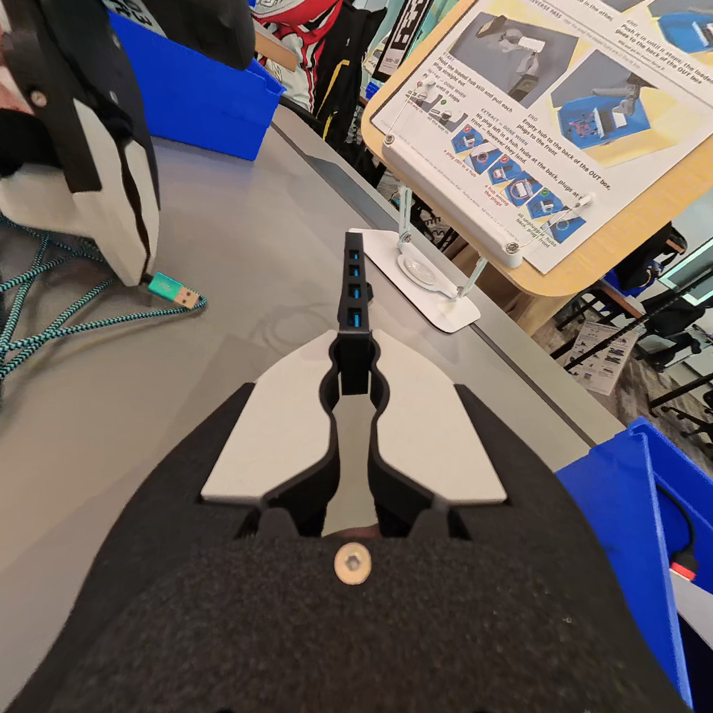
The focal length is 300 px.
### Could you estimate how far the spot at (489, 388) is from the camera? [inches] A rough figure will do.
The spot at (489, 388) sits about 15 in away.

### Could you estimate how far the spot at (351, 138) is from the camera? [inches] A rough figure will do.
The spot at (351, 138) sits about 91 in away.

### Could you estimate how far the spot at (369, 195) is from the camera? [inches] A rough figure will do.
The spot at (369, 195) sits about 26 in away.

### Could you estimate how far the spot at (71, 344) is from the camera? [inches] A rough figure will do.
The spot at (71, 344) sits about 7 in away.

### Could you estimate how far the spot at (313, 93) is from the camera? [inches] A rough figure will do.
The spot at (313, 93) sits about 47 in away.

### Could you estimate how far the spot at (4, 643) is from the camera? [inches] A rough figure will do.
The spot at (4, 643) sits about 4 in away.

